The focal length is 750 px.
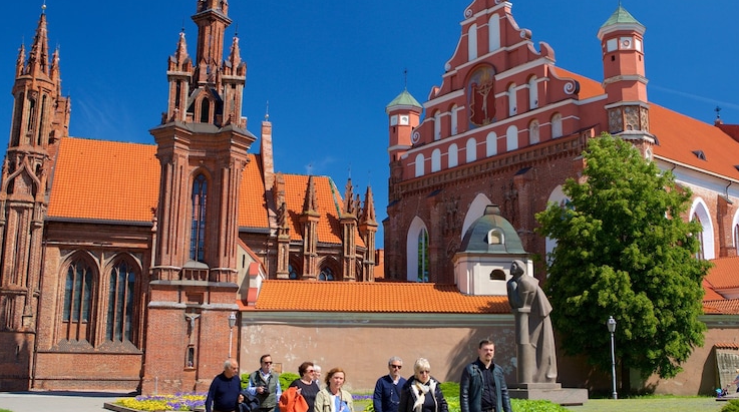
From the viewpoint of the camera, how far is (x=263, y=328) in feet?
94.5

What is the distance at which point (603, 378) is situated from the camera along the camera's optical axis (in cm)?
3034

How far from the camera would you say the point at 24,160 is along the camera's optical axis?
4123cm

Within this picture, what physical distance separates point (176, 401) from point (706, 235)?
32.5 meters

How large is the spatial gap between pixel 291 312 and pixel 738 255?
1203 inches

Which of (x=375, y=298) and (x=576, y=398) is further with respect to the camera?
(x=375, y=298)

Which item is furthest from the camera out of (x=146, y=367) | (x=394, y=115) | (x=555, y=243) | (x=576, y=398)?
(x=394, y=115)

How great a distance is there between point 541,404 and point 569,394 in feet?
34.9

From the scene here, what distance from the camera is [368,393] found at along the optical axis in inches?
1059

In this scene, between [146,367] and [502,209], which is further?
[502,209]

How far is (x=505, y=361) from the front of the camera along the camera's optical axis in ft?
94.8

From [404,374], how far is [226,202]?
9784mm

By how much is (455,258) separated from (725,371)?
12.2 meters

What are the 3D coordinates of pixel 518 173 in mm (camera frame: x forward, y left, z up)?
(41123, -8224, 1764)

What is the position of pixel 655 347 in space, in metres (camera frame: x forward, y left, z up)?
(28.04, -10.93, -5.40)

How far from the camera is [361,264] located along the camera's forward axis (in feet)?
158

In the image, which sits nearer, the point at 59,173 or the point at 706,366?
the point at 706,366

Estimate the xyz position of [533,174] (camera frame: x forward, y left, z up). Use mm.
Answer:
(40668, -8961, 1693)

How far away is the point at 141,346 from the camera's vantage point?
39771 mm

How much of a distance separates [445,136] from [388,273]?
9.80 m

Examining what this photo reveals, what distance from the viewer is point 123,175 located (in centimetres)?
4523

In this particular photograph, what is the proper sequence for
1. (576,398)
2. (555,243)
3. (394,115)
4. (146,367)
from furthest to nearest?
(394,115) → (555,243) → (146,367) → (576,398)

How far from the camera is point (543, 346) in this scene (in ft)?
74.2
